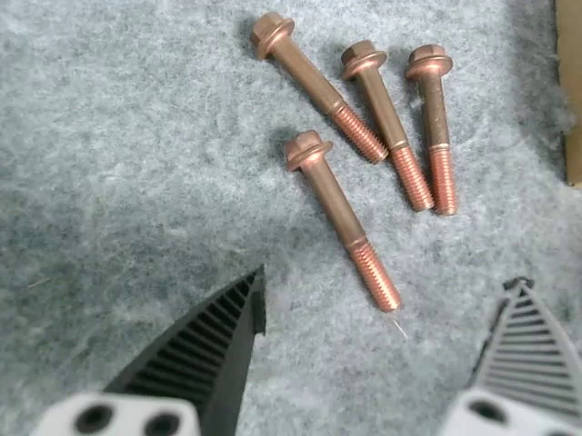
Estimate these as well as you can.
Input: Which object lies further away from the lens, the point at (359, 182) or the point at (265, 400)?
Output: The point at (359, 182).
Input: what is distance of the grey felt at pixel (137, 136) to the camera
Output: 6.1 in.
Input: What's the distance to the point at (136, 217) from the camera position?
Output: 5.8 in.
